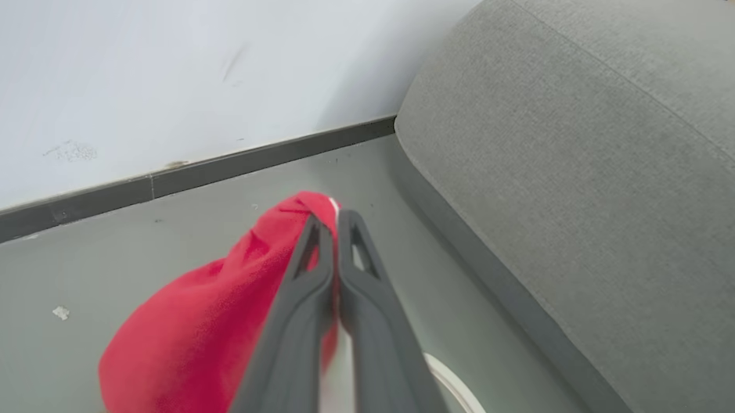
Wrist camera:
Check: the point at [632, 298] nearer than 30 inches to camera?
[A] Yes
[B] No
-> A
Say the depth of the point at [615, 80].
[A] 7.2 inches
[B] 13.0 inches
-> B
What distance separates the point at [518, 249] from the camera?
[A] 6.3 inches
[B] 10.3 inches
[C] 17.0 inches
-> C
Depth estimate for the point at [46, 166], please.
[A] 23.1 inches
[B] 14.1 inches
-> B
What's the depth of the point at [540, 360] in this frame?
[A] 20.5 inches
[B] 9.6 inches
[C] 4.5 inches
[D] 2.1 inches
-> A
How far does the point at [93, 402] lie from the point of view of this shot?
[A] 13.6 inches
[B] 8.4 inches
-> A
